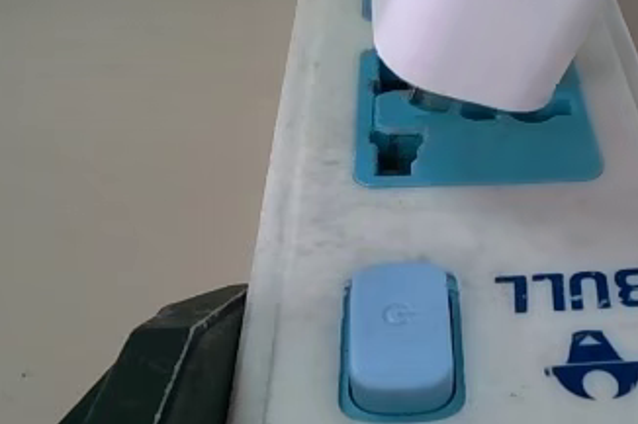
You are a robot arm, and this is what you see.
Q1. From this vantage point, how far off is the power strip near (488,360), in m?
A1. 0.08 m

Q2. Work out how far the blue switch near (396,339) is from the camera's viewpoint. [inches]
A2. 3 in

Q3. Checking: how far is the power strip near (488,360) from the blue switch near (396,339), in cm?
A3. 1 cm

